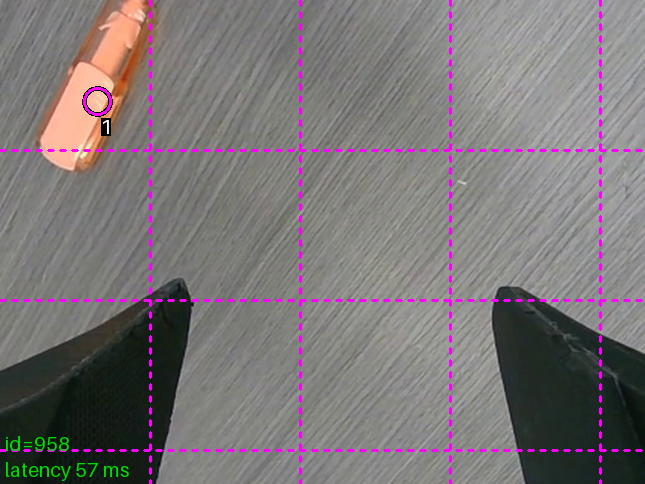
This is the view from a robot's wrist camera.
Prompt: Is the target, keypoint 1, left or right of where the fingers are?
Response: Left

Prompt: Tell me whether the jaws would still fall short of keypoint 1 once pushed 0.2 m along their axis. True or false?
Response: False

